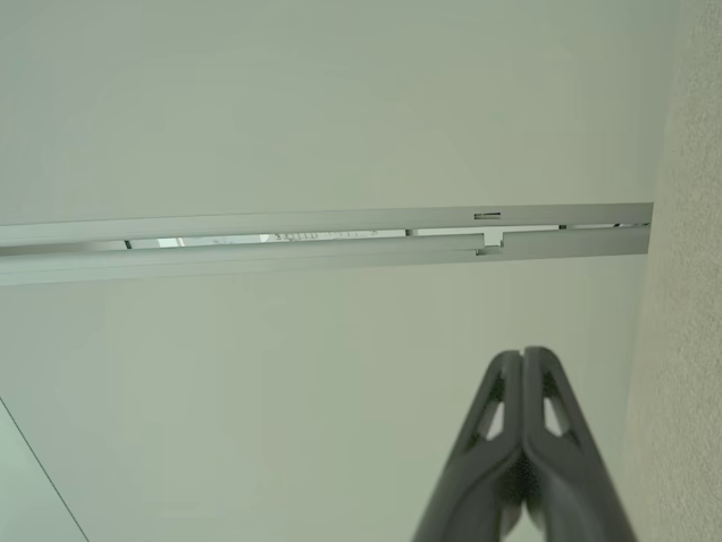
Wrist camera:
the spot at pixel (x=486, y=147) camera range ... 70.3 centimeters
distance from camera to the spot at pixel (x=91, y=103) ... 75.3 centimeters
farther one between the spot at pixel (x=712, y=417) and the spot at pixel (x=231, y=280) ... The spot at pixel (x=231, y=280)
